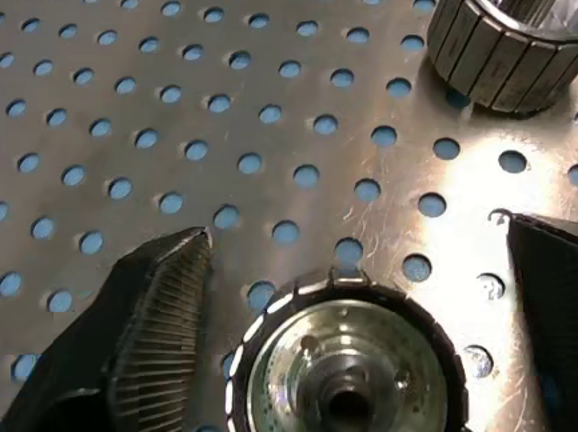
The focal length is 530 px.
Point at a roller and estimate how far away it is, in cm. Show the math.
Location: (347, 376)
Opposite edges: (230, 376), (461, 376)
Size in the image = 461 - 230 = 231 px
True size: about 3.7 cm
Depth = focal length * true size / size in the image = 530 * 3.7 / 231 = 8.5 cm
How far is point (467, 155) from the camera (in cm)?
12.5
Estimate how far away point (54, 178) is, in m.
0.14
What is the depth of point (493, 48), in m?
0.11
